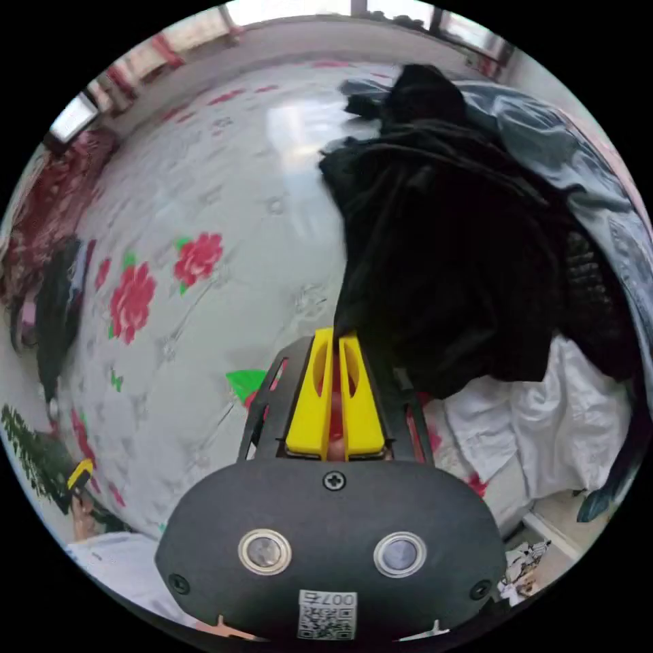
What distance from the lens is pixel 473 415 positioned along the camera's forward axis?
0.095 metres

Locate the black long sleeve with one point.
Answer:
(449, 257)
